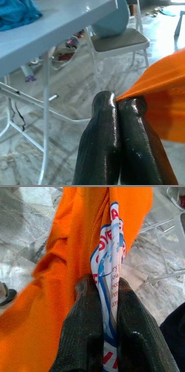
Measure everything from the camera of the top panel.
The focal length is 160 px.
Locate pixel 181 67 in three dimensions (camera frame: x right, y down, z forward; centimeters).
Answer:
(5.3, -1.5, 8.9)

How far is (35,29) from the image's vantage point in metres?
0.474

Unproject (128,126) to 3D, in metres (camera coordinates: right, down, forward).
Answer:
(0.015, 0.015, 0.066)

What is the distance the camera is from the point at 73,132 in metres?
1.043

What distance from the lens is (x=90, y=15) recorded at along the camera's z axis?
531 mm

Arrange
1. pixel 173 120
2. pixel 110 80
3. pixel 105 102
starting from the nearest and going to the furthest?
pixel 105 102
pixel 173 120
pixel 110 80

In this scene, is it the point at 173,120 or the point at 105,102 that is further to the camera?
the point at 173,120

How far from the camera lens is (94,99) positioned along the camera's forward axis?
9.1 centimetres

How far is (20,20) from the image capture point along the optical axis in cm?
51.3

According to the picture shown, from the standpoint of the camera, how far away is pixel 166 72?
93mm

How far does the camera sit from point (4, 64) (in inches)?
15.05

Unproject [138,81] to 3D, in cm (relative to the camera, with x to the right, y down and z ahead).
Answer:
(3.1, -0.7, 10.3)

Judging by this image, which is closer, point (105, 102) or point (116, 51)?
point (105, 102)

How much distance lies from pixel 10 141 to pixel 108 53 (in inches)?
34.25

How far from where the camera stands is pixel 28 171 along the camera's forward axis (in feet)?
2.978

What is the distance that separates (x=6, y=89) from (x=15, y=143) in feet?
1.884

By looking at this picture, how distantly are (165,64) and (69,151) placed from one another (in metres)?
0.948

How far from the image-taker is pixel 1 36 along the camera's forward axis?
1.591 feet

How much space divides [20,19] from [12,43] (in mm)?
134

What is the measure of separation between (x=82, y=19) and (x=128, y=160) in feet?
1.719

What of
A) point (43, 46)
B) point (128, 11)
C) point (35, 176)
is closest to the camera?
point (43, 46)

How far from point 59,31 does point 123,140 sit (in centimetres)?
45.4

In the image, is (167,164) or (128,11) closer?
(167,164)
